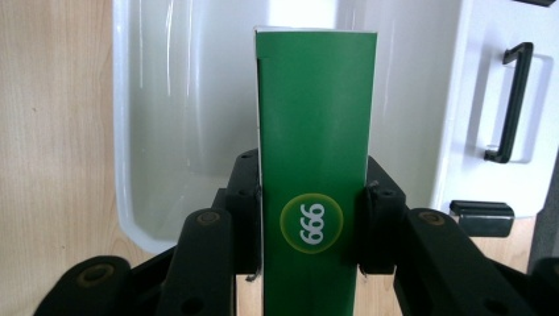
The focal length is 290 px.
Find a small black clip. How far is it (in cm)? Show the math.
Position in the image: (480, 217)
Opposite edges: (481, 236), (482, 202)
Apparent size = sqrt((482 - 481)**2 + (236 - 202)**2) = 34 px
Actual size ~ 3.4 cm
Depth = focal length * actual size / apparent size = 290 * 3.4 / 34 = 29.0 cm
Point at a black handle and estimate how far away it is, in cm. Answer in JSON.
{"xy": [510, 102], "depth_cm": 24.2}
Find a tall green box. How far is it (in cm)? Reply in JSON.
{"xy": [315, 152], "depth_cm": 7.8}
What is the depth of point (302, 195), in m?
0.081
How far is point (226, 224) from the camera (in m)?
0.070
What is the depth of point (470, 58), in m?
0.266
